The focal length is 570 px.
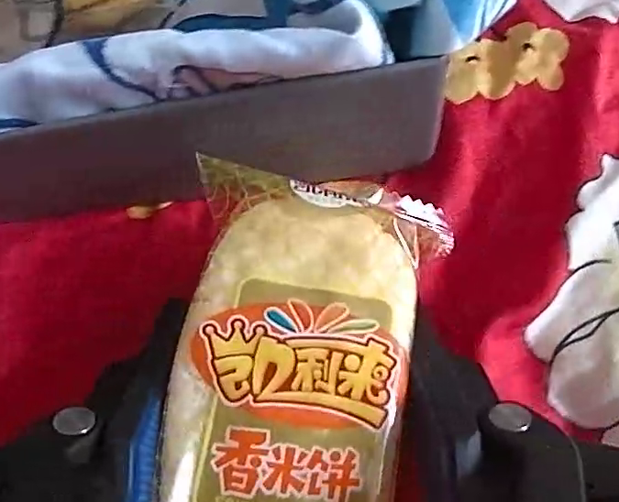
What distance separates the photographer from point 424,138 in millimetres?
129

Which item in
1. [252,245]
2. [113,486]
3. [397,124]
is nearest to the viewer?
[113,486]

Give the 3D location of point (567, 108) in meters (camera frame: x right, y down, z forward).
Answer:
(0.067, -0.035, 0.131)

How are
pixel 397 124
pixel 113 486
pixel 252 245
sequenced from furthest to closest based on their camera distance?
pixel 397 124 → pixel 252 245 → pixel 113 486

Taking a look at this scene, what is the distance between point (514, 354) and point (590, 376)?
18mm

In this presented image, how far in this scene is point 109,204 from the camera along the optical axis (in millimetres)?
141

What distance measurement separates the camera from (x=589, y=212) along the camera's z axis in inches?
4.73

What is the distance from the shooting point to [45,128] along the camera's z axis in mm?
112

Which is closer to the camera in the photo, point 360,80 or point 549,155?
point 360,80

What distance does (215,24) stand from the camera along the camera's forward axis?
16.1cm

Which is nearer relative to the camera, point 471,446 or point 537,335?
point 471,446

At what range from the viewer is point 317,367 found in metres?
0.089

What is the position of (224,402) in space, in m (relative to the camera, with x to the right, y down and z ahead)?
(-0.013, 0.024, 0.087)

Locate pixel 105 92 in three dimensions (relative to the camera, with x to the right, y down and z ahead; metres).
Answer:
(-0.041, -0.031, 0.105)

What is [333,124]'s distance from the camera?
119mm

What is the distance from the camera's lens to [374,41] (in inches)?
3.81

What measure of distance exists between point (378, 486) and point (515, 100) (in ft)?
0.338

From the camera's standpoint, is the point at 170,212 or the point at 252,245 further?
the point at 170,212

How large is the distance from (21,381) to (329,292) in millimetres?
82

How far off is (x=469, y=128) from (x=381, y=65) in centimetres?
4.2

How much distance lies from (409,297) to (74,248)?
0.293 feet

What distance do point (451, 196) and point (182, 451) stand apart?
84 mm

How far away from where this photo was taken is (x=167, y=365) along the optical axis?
95 millimetres
